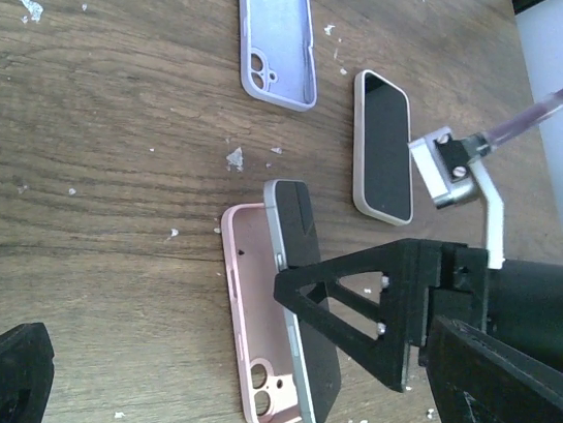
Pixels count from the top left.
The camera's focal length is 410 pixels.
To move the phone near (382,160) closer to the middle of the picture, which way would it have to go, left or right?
left

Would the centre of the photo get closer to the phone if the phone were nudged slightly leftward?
yes

